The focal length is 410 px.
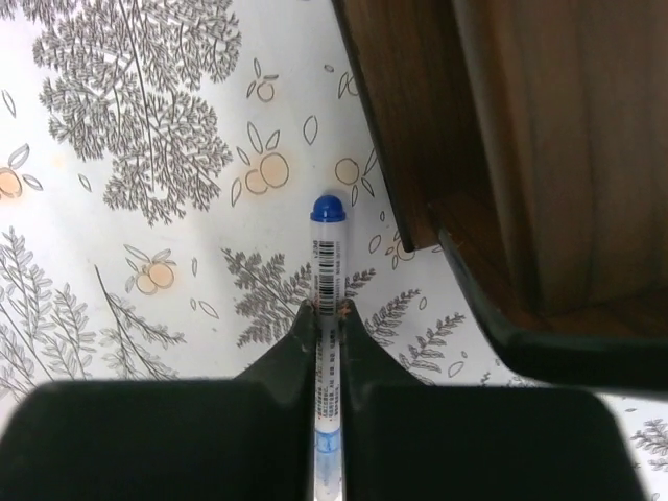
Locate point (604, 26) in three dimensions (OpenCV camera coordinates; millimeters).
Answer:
(27, -23, 41)

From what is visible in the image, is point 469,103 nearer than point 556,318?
No

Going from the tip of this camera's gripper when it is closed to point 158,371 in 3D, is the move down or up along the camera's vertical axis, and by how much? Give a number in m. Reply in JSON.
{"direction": "down", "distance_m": 0.029}

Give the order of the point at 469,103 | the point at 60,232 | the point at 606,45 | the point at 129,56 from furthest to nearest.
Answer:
1. the point at 60,232
2. the point at 129,56
3. the point at 469,103
4. the point at 606,45

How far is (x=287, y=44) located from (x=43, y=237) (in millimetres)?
114

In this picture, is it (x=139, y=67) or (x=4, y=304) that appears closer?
(x=139, y=67)

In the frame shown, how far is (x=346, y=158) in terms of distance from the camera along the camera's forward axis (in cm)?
13.3

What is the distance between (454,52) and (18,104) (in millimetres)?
138

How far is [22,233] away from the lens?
151mm

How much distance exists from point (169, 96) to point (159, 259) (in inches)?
2.26

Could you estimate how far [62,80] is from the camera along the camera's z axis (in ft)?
0.427

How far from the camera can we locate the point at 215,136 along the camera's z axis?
0.133 m

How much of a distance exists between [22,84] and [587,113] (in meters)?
0.160

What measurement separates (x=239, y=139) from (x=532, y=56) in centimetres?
10.6

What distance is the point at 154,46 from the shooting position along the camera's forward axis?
12.5cm

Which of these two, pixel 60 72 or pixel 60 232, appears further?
pixel 60 232

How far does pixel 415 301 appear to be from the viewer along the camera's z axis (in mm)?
150

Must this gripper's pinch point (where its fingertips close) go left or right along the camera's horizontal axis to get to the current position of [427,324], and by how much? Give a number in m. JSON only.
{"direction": "right", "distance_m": 0.036}

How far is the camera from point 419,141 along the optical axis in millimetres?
111

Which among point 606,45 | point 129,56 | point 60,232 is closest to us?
point 606,45

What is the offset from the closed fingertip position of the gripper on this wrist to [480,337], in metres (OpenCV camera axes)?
(0.056, 0.012, 0.005)

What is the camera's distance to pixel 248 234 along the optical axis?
0.145 meters

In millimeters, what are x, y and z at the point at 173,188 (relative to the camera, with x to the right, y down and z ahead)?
(-55, -23, 141)

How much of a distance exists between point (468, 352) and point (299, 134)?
0.101 meters

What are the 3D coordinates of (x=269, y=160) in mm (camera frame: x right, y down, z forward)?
(-21, -31, 135)

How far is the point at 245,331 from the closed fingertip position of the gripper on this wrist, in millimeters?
36

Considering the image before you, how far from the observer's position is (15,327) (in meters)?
0.166
